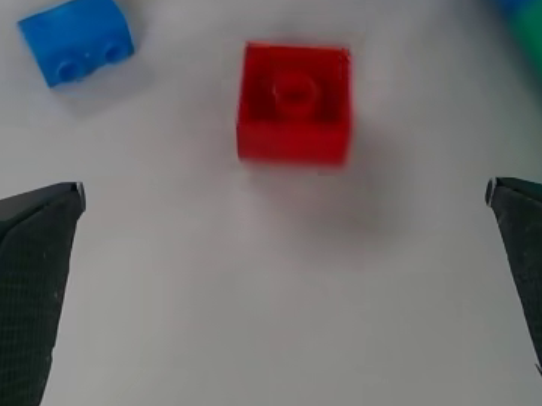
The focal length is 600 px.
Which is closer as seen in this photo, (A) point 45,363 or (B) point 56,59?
(A) point 45,363

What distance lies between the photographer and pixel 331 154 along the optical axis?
6.94 inches

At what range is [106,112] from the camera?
0.192m

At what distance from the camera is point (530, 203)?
0.091 metres

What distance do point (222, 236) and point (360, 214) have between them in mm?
42

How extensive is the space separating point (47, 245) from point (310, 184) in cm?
10.8

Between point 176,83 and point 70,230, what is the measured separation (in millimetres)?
112

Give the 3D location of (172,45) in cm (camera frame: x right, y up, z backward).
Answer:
(-3.5, 5.5, -20.4)

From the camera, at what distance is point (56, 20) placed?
0.186 metres

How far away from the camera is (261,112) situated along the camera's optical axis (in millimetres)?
176

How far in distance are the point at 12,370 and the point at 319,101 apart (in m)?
0.123

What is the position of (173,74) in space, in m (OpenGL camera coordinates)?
(-0.033, 0.044, -0.198)

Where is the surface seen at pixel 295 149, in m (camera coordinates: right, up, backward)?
(0.007, 0.016, -0.175)

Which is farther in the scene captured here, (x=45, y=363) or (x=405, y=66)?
(x=405, y=66)

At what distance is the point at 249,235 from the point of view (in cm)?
17.5

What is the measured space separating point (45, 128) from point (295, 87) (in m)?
0.082

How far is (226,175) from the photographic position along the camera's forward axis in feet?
0.600

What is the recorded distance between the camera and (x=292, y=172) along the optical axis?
0.605 ft

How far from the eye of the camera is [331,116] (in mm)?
177

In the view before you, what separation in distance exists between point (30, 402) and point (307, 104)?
0.113 meters
